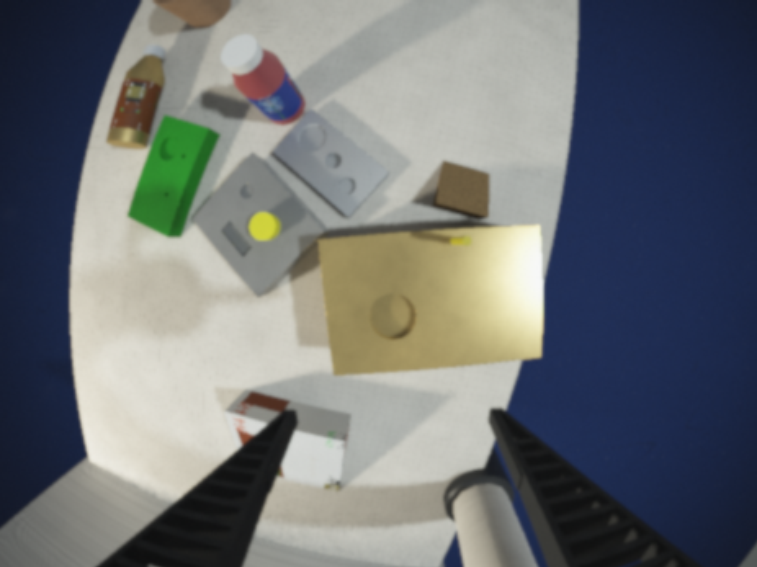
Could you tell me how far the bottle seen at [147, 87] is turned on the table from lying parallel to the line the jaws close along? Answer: 79°.
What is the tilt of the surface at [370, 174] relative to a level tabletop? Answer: 1°.
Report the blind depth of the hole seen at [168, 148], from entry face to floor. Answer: 0.2 inches.
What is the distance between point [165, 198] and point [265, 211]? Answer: 5.0 inches.
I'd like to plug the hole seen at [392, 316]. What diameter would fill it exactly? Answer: 1.5 inches.
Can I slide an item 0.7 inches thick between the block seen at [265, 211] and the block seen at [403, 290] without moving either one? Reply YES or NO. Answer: NO.
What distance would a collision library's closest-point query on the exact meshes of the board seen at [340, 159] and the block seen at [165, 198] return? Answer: 3.0 inches.
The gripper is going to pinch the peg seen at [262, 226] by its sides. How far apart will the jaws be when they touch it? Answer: 1.0 inches.
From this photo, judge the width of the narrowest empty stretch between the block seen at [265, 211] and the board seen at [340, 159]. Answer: 0.5 inches.
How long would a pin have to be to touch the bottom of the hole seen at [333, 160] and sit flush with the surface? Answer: 0.5 inches.
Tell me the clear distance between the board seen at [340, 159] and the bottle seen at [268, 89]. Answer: 0.3 inches.
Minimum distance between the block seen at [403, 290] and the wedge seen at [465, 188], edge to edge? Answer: 0.4 inches.
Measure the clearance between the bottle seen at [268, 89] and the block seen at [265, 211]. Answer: 1.6 inches.
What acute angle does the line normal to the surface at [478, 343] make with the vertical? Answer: 0°.
